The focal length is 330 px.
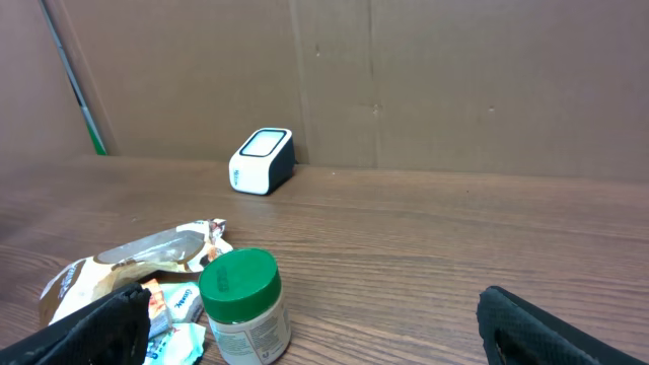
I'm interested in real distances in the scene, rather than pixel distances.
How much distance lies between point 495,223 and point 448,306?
17.3 cm

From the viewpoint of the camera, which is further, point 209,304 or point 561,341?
point 209,304

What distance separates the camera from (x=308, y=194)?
1.898 feet

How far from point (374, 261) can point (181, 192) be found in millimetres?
430

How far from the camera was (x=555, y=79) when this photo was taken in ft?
1.590

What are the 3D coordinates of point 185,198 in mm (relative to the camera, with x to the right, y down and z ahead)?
(-258, 32, 621)

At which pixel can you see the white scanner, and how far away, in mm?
(262, 160), 580 mm

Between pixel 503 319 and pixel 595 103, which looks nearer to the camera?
pixel 503 319

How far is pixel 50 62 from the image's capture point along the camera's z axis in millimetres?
902

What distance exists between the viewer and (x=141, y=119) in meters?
0.879

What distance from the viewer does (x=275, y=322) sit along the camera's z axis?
0.891 feet

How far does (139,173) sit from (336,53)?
53.8 cm

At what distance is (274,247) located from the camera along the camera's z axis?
0.445 meters

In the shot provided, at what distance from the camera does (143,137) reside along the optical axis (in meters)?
0.908

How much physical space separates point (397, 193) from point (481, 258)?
7.48 inches

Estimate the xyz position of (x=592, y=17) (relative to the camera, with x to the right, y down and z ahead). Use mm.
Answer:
(365, -220, 439)

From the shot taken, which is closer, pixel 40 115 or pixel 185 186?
pixel 185 186

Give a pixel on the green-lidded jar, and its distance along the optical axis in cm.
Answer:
(241, 305), 24.9 cm

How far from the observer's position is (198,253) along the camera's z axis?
36.6cm
